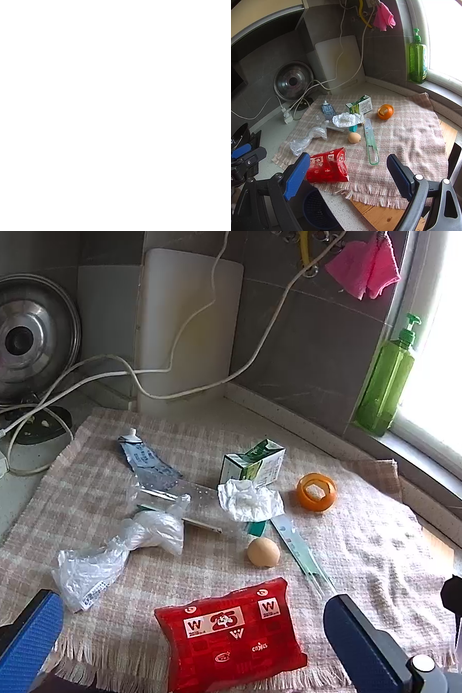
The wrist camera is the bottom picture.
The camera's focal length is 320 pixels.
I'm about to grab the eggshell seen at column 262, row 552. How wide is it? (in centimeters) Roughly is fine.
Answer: 5 centimeters
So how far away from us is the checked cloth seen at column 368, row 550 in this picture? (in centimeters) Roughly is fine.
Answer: 41 centimeters
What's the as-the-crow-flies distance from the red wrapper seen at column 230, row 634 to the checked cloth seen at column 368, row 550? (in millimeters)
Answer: 282 millimeters
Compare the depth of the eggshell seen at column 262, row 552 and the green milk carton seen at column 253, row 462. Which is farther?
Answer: the green milk carton
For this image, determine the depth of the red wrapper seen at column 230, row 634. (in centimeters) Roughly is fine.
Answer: 26 centimeters
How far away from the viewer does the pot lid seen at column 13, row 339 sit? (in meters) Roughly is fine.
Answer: 0.49 meters
